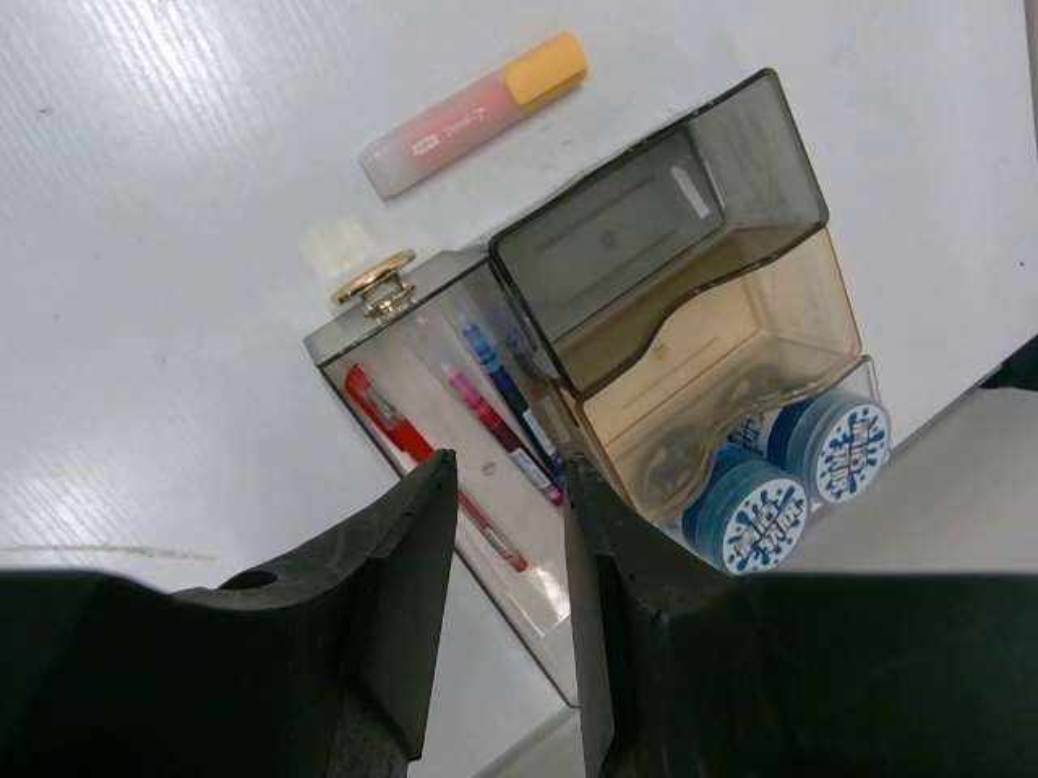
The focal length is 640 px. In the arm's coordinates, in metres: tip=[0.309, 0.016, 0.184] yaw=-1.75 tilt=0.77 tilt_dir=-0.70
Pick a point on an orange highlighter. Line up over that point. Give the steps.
Orange highlighter: pixel (471, 114)
Where the gripper would land: (368, 353)
Offset right in the image ≈ 0.049 m
Offset up in the image ≈ 0.106 m
Image right, in the arm's axes = (cos(yaw), sin(yaw)) = (cos(-1.75), sin(-1.75)) = (-0.178, -0.984)
Image up, in the arm's axes = (-sin(yaw), cos(yaw)) = (0.984, -0.178)
Move = offset right · image right + offset up · image up = 0.049 · (-0.178, -0.984) + 0.106 · (0.984, -0.178) = (0.096, -0.067) m
Goal = tip + move = (0.309, 0.016) + (0.096, -0.067) = (0.405, -0.051) m
Length of the move = √(0.096² + (-0.067)²) = 0.117 m
Already lined up (within 0.02 m)? 0.117 ≥ 0.02, so no
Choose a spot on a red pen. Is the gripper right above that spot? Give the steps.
Red pen: pixel (390, 425)
Where the gripper would land: (368, 353)
Offset right in the image ≈ 0.007 m
Offset up in the image ≈ -0.035 m
Image right, in the arm's axes = (cos(yaw), sin(yaw)) = (cos(-1.75), sin(-1.75)) = (-0.178, -0.984)
Image up, in the arm's axes = (-sin(yaw), cos(yaw)) = (0.984, -0.178)
Move = offset right · image right + offset up · image up = 0.007 · (-0.178, -0.984) + (-0.035) · (0.984, -0.178) = (-0.036, -0.001) m
Goal = tip + move = (0.309, 0.016) + (-0.036, -0.001) = (0.273, 0.015) m
Length of the move = √((-0.036)² + (-0.001)²) = 0.036 m
Lined up (within 0.02 m)? 0.036 ≥ 0.02, so no
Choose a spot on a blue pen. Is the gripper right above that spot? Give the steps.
Blue pen: pixel (492, 360)
Where the gripper would land: (368, 353)
Offset right in the image ≈ 0.059 m
Offset up in the image ≈ -0.008 m
Image right, in the arm's axes = (cos(yaw), sin(yaw)) = (cos(-1.75), sin(-1.75)) = (-0.178, -0.984)
Image up, in the arm's axes = (-sin(yaw), cos(yaw)) = (0.984, -0.178)
Move = offset right · image right + offset up · image up = 0.059 · (-0.178, -0.984) + (-0.008) · (0.984, -0.178) = (-0.018, -0.057) m
Goal = tip + move = (0.309, 0.016) + (-0.018, -0.057) = (0.291, -0.041) m
Length of the move = √((-0.018)² + (-0.057)²) = 0.060 m
Lined up (within 0.02 m)? 0.060 ≥ 0.02, so no
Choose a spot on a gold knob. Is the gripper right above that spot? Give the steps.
Gold knob: pixel (377, 279)
Where the gripper would land: (368, 353)
Offset right in the image ≈ -0.002 m
Offset up in the image ≈ 0.036 m
Image right, in the arm's axes = (cos(yaw), sin(yaw)) = (cos(-1.75), sin(-1.75)) = (-0.178, -0.984)
Image up, in the arm's axes = (-sin(yaw), cos(yaw)) = (0.984, -0.178)
Move = offset right · image right + offset up · image up = -0.002 · (-0.178, -0.984) + 0.036 · (0.984, -0.178) = (0.036, -0.004) m
Goal = tip + move = (0.309, 0.016) + (0.036, -0.004) = (0.345, 0.012) m
Length of the move = √(0.036² + (-0.004)²) = 0.036 m
Lined up (within 0.02 m)? 0.036 ≥ 0.02, so no
